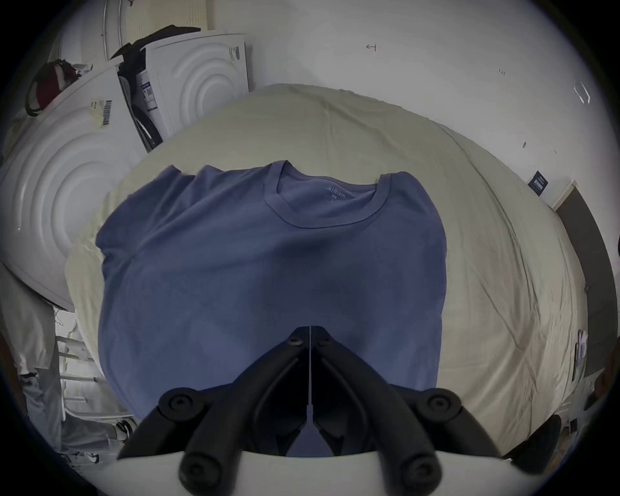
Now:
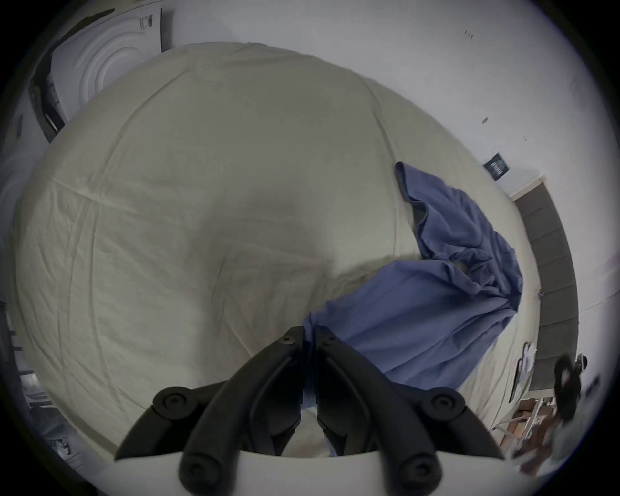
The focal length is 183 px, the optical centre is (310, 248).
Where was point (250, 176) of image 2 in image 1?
[461, 212]
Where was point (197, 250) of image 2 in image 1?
[464, 250]
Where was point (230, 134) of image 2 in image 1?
[434, 182]
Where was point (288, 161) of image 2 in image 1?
[468, 204]
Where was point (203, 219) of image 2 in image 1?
[458, 234]
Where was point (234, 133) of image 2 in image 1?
[435, 181]
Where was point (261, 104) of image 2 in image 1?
[429, 159]
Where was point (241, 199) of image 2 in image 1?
[465, 224]
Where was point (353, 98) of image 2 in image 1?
[456, 151]
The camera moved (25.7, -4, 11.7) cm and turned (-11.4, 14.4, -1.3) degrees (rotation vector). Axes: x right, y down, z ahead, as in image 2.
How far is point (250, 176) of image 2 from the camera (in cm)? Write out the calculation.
Match in image 1: (461, 212)
Lens distortion: too large to triangulate
Estimated depth: about 16.7 cm
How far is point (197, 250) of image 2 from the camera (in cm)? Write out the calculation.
Match in image 1: (464, 250)
Lens distortion: too large to triangulate
Estimated depth: about 13.2 cm
